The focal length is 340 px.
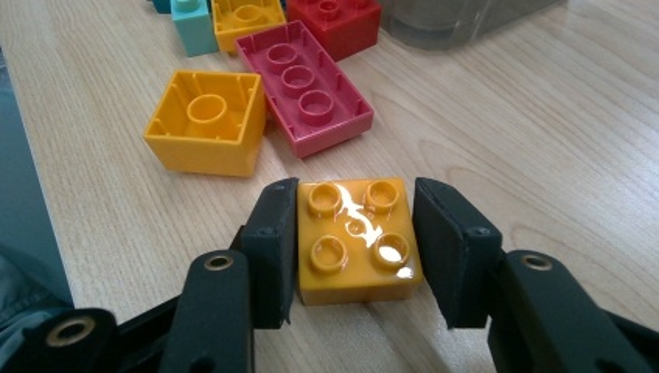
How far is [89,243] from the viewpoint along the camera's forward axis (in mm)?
110

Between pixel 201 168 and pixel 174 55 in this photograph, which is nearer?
pixel 201 168

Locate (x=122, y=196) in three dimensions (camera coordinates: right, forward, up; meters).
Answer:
(-0.074, 0.120, -0.004)

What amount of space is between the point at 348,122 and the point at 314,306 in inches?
2.46

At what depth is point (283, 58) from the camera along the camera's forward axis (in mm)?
146

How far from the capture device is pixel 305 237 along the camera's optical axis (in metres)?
0.085

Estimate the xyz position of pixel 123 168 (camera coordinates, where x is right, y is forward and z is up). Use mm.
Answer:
(-77, 126, 7)

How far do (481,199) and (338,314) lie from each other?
0.209ft

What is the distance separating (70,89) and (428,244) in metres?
0.164

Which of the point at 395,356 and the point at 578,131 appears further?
the point at 578,131

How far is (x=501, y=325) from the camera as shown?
64 millimetres

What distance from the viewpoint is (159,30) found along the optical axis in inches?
6.69

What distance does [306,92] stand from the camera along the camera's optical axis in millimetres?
133

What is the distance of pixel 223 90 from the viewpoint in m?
0.123

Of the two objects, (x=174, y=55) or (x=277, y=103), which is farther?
(x=174, y=55)

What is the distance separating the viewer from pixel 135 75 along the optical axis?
0.153m

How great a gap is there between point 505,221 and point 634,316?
0.042 meters

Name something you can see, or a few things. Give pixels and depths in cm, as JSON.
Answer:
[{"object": "red brick", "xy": [334, 17], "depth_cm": 14.4}]
